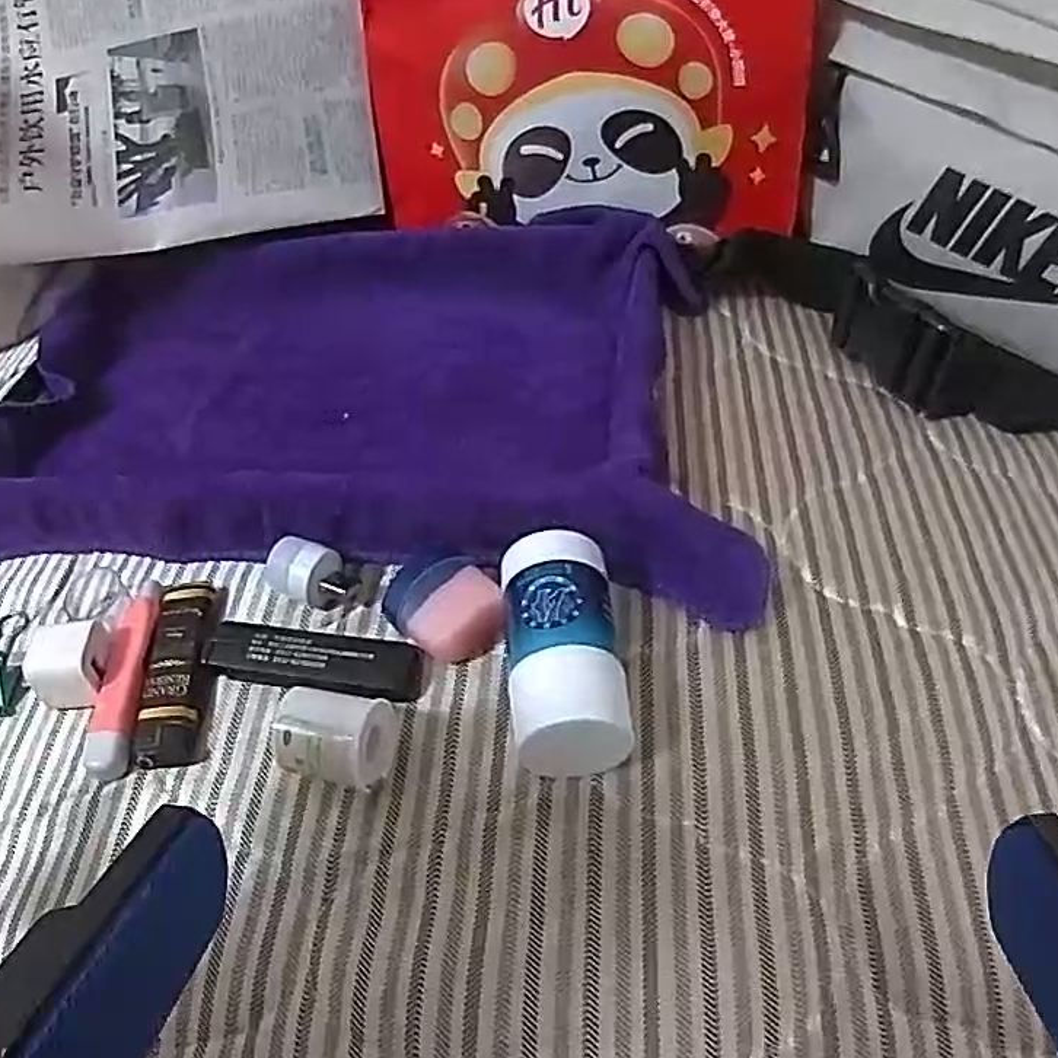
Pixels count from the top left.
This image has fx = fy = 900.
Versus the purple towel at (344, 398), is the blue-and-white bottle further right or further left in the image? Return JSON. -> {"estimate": "right"}
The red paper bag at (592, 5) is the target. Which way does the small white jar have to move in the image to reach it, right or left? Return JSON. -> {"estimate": "right"}
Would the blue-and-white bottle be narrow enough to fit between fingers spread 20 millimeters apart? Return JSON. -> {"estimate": false}
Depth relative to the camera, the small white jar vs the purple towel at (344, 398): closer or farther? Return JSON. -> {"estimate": "closer"}
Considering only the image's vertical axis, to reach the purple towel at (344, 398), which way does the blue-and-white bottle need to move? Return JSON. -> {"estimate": "up"}
